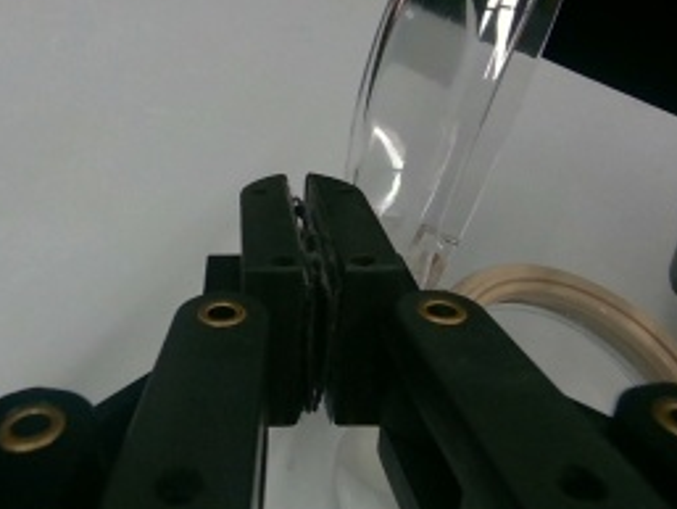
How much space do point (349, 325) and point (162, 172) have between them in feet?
0.741

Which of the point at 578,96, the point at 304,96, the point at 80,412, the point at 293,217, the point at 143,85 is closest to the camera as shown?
the point at 80,412

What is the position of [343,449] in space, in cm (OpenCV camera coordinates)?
(0.1, 7.4, 22.3)

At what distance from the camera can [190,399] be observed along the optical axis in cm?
6.1

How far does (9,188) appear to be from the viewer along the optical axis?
250 millimetres

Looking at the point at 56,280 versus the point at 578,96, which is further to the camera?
the point at 578,96

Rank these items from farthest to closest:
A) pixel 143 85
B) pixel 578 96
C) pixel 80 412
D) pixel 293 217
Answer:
pixel 578 96
pixel 143 85
pixel 293 217
pixel 80 412

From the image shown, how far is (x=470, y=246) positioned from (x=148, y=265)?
16.9 cm

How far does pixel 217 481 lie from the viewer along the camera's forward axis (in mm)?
52

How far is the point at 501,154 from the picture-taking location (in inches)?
15.22

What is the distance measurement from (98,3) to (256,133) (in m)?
0.164

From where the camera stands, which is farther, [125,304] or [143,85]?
[143,85]

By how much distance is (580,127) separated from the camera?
0.438m

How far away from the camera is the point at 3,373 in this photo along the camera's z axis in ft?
0.646

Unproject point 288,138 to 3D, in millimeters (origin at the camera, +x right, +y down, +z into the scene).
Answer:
(-30, -68, 334)

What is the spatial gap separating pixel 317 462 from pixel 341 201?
0.452 feet

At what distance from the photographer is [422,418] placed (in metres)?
0.071

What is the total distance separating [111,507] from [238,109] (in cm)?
31.3

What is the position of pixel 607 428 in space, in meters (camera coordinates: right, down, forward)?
(0.029, 0.019, 0.068)

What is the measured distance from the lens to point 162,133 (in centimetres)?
30.5

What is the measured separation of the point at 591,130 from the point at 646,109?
8.0 centimetres

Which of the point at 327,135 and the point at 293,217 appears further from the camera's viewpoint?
the point at 327,135

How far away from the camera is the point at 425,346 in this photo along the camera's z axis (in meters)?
0.073
